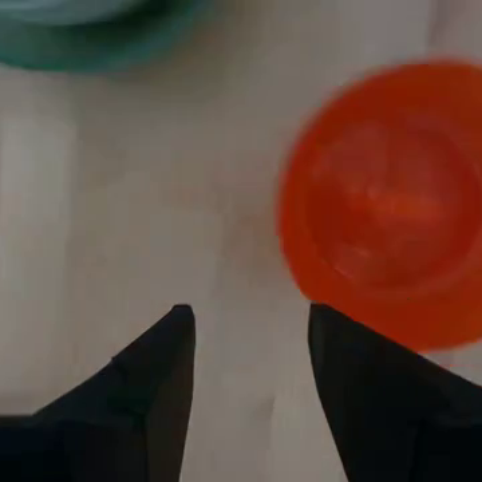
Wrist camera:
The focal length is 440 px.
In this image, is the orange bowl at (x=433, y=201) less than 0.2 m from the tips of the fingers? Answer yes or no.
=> Yes
